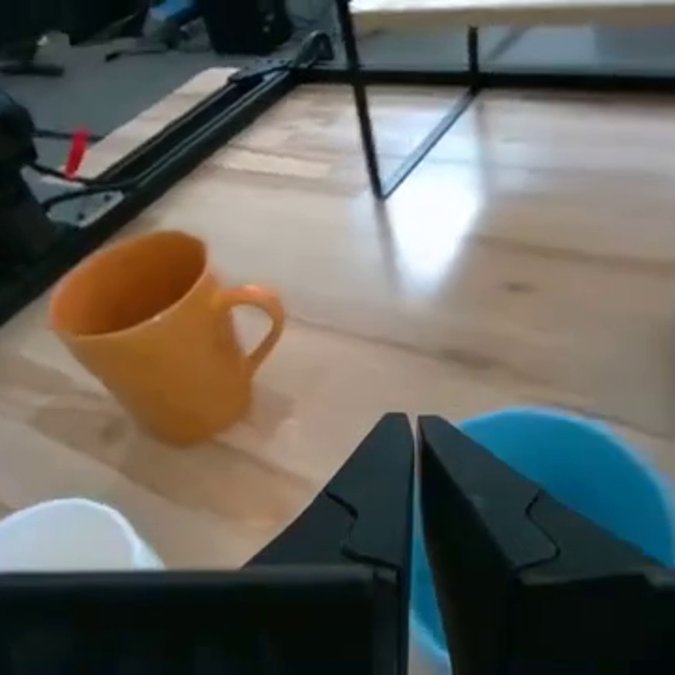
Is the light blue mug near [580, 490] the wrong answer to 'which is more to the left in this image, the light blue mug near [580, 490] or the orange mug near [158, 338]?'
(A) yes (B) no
(A)
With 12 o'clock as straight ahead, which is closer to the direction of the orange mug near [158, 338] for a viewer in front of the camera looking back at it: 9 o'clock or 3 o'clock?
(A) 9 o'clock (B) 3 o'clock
(B)
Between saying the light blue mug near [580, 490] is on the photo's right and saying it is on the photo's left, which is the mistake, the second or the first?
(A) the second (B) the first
(A)
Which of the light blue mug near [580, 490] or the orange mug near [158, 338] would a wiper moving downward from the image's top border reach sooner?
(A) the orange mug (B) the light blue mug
(A)
